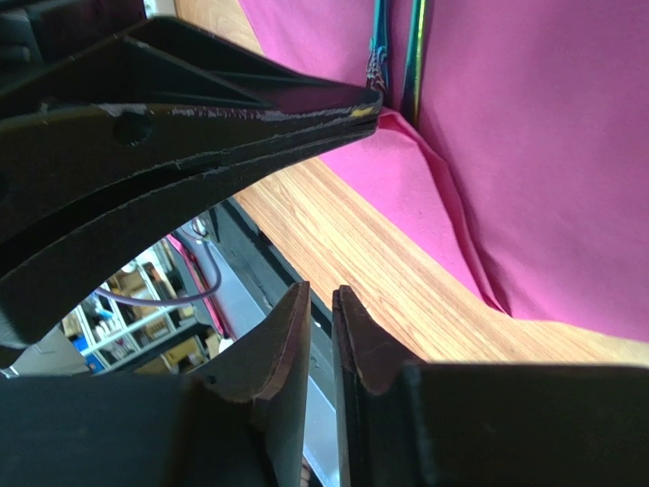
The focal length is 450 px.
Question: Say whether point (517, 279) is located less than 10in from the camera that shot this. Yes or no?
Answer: yes

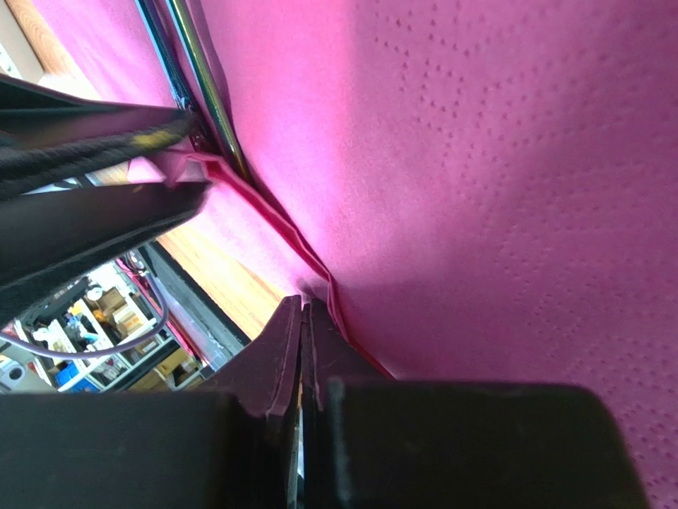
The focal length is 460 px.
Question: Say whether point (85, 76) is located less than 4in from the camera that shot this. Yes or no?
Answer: no

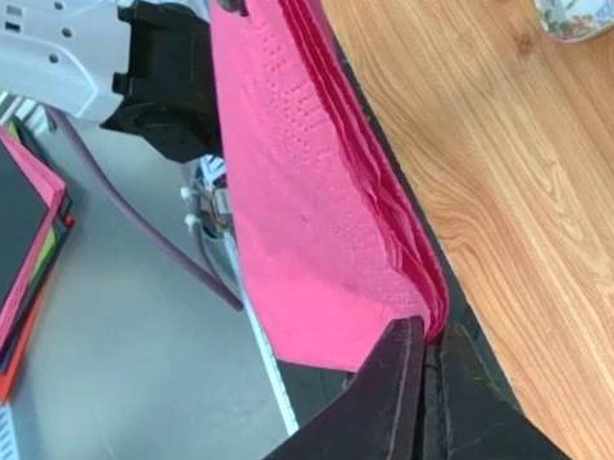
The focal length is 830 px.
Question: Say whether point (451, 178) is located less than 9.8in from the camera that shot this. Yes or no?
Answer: no

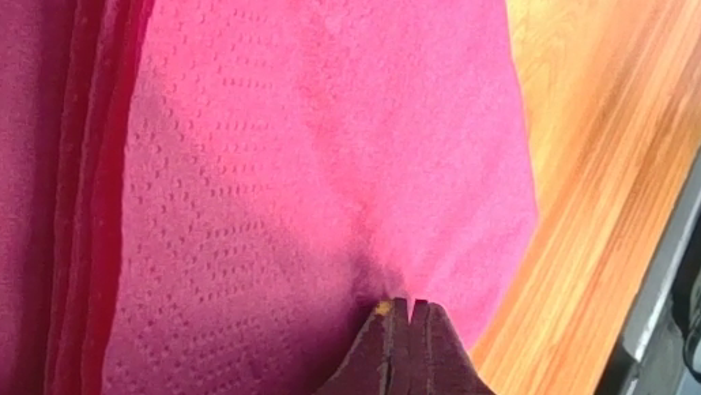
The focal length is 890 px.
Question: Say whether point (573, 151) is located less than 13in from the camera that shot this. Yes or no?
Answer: yes

